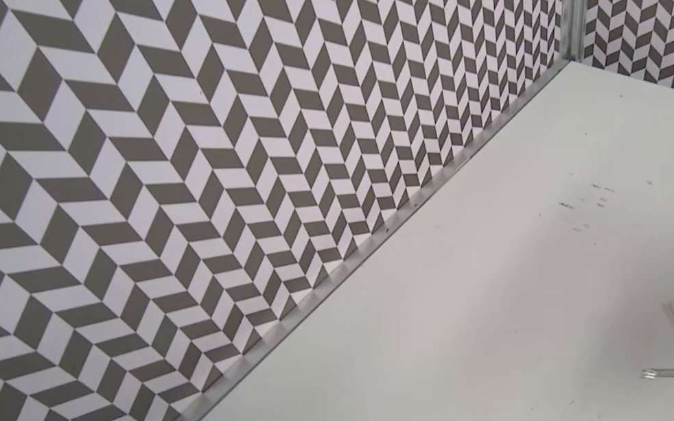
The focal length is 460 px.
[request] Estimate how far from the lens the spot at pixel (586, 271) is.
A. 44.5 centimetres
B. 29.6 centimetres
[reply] A
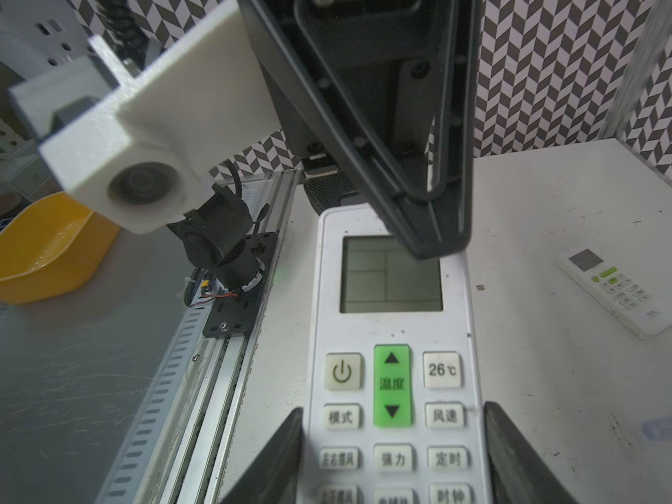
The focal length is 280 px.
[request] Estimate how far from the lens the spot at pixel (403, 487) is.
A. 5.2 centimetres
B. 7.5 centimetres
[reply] B
